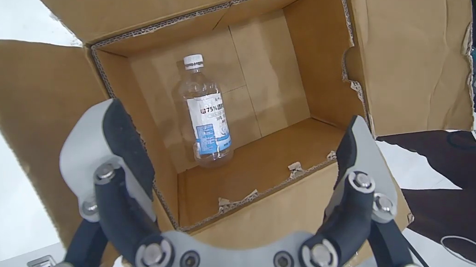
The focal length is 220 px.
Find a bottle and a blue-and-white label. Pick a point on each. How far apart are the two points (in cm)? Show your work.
Bottle: at (212, 150), depth ≈ 35.0 cm
Blue-and-white label: at (206, 110), depth ≈ 33.9 cm
Offset across the image ≈ 6.5 cm
Depth offset = 35.0 - 33.9 = 1.1 cm
Total distance = √(offset across the image² + depth offset²) = √(6.5² + 1.1²) = 6.6 cm
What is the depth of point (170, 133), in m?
0.388
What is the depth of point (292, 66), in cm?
43.4
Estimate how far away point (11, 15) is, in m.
0.304
